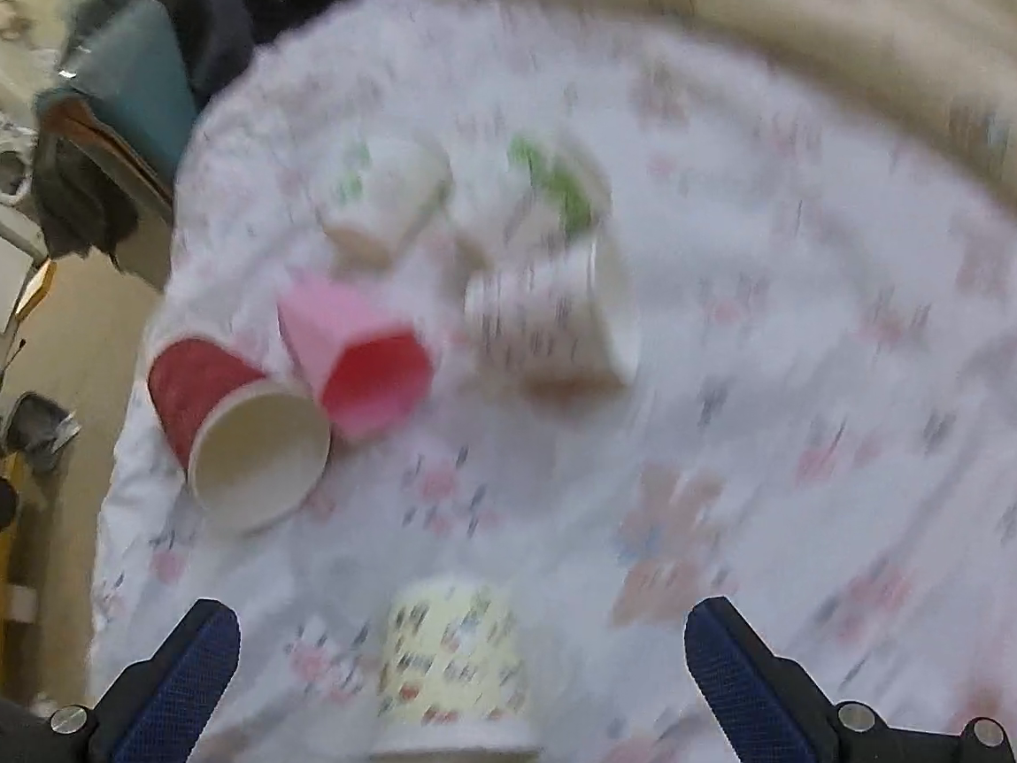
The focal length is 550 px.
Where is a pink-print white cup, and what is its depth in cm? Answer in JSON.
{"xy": [544, 321], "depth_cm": 23.5}
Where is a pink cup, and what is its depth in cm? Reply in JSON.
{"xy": [367, 369], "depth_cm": 27.0}
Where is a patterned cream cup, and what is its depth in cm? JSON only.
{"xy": [450, 669], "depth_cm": 18.7}
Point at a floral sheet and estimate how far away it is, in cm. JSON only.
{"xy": [879, 429], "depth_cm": 20.7}
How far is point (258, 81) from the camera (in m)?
0.525
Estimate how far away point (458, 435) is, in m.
0.292
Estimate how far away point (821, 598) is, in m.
0.191
